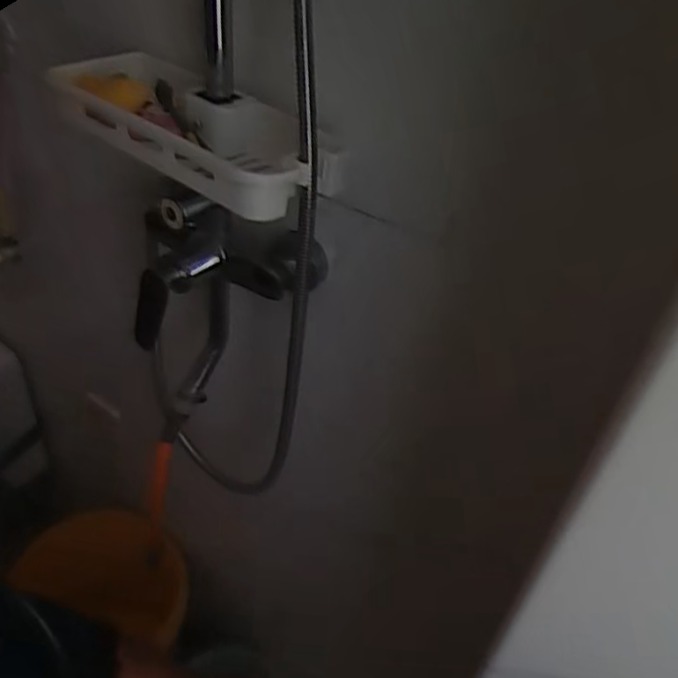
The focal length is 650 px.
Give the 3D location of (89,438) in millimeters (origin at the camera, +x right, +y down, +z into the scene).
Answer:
(-513, 203, 1339)

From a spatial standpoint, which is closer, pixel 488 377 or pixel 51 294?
pixel 488 377

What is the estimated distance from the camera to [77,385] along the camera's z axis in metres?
1.265

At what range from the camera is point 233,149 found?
57.7 cm

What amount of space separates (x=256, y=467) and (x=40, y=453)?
717mm

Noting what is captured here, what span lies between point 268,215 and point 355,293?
226mm

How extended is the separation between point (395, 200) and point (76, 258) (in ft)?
2.235

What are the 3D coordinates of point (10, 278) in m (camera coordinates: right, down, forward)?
(-0.571, -0.105, 1.131)

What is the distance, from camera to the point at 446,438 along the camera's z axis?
75.8 cm

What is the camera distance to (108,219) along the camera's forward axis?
3.153 ft

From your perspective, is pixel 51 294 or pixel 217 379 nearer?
pixel 217 379

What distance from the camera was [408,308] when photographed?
2.218ft

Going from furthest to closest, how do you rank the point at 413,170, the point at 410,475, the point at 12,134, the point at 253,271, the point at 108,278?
1. the point at 108,278
2. the point at 12,134
3. the point at 410,475
4. the point at 253,271
5. the point at 413,170

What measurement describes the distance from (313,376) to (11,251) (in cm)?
57.8

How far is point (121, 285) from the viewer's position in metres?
1.076

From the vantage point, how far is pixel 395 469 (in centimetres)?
81.1

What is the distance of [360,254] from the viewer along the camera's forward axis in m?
0.641

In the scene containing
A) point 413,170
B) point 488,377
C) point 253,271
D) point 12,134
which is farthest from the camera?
point 12,134

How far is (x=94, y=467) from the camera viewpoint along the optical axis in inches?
54.62

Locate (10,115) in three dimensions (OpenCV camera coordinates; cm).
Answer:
(-44.8, -30.4, 88.7)

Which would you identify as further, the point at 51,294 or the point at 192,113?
the point at 51,294

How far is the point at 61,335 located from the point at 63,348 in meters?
0.032

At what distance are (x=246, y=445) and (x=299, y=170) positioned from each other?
541 millimetres
